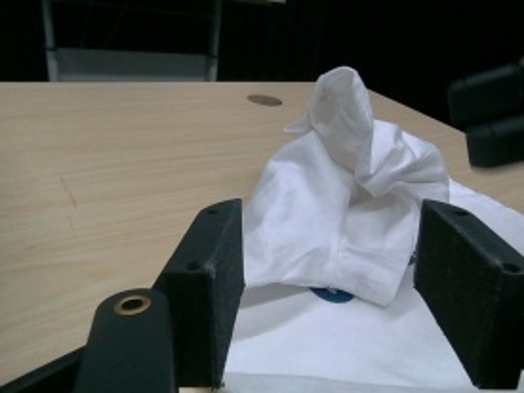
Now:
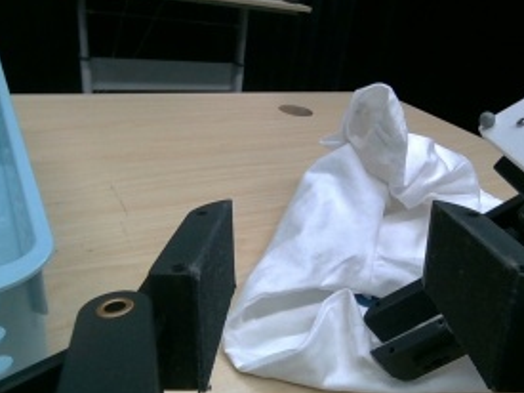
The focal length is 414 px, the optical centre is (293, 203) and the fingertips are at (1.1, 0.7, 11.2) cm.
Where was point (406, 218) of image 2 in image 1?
[373, 208]
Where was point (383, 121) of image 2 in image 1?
[348, 106]
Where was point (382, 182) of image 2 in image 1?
[347, 170]
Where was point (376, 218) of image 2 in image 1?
[341, 208]
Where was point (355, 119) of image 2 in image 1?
[319, 105]
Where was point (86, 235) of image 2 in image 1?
[28, 231]
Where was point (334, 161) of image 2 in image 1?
[298, 149]
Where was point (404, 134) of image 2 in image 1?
[370, 120]
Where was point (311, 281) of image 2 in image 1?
[272, 275]
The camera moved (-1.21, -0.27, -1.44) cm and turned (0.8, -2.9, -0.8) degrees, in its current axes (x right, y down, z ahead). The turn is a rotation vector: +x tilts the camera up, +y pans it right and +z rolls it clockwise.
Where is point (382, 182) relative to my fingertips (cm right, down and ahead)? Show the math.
Match in image 1: (347, 170)
Lens distortion: small
Without the rotation = (347, 170) rotated by (-0.8, 2.9, 0.8) degrees = (369, 176)
Parallax in x = 369 − 382 = -13 px
Pixels from centre = 369 − 293 = 76 px
Depth = (focal length × move right − pixels from centre × move ahead) ÷ parallax = (414 × (-1.21) − 76 × (-1.44)) ÷ (-13) = (-500.94 − (-109.44)) ÷ (-13) = -391.5 ÷ (-13) = 30.1 cm
Right of the camera = (x − centre x) × depth ÷ focal length = (382 − 293) × 30.1 ÷ 414 = 6.5 cm
Down from the camera = (y − centre y) × depth ÷ focal length = (182 − 203) × 30.1 ÷ 414 = -1.5 cm
Offset = (right, down, depth) − fingertips = (6.5, -1.5, 30.1) − (1.1, 0.7, 11.2) = (5.4, -2.2, 18.9) cm
Would closing now pinch that exact spot? no
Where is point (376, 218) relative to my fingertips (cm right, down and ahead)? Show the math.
Match in image 1: (341, 208)
Lens distortion: small
Without the rotation = (341, 208) rotated by (-0.8, 2.9, 0.8) degrees = (362, 215)
Parallax in x = 362 − 376 = -14 px
Pixels from centre = 362 − 293 = 69 px
Depth = (focal length × move right − pixels from centre × move ahead) ÷ parallax = (414 × (-1.21) − 69 × (-1.44)) ÷ (-14) = (-500.94 − (-99.36)) ÷ (-14) = -401.58 ÷ (-14) = 28.7 cm
Right of the camera = (x − centre x) × depth ÷ focal length = (376 − 293) × 28.7 ÷ 414 = 5.8 cm
Down from the camera = (y − centre y) × depth ÷ focal length = (218 − 203) × 28.7 ÷ 414 = 1.0 cm
Offset = (right, down, depth) − fingertips = (5.8, 1.0, 28.7) − (1.1, 0.7, 11.2) = (4.7, 0.3, 17.5) cm
Would closing now pinch that exact spot? no
